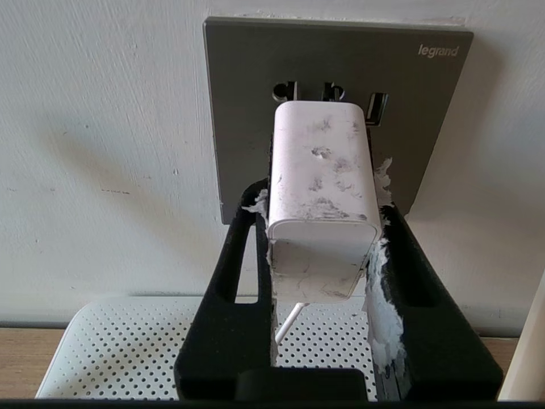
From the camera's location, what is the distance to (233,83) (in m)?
0.130

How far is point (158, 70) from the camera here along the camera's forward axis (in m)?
0.138

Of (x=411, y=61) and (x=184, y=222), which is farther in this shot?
(x=184, y=222)

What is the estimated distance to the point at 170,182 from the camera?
0.171 metres

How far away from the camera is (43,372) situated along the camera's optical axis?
223 mm

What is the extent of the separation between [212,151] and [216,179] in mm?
14

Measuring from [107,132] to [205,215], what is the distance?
0.188 ft

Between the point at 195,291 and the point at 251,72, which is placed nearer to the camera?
the point at 251,72

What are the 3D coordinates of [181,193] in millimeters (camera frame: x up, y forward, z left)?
(5, 176, 43)

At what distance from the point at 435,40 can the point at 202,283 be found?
0.169m

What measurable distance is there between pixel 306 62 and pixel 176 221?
0.103m

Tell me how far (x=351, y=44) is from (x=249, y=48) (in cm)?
3.4

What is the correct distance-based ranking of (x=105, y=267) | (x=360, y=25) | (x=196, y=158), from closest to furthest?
(x=360, y=25) < (x=196, y=158) < (x=105, y=267)

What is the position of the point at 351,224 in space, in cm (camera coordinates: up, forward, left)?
(-0.5, 9.6, -2.1)

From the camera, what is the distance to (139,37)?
0.131 metres

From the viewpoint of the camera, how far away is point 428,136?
14.3cm

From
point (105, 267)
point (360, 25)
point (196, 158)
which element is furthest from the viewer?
point (105, 267)

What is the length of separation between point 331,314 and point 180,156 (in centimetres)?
12.7

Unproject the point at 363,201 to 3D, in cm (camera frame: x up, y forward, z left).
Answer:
(0.1, 9.8, -2.4)

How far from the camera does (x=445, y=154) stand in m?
0.155

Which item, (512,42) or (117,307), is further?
(117,307)

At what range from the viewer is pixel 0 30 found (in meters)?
0.131

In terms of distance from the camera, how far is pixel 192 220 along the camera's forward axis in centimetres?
18.6
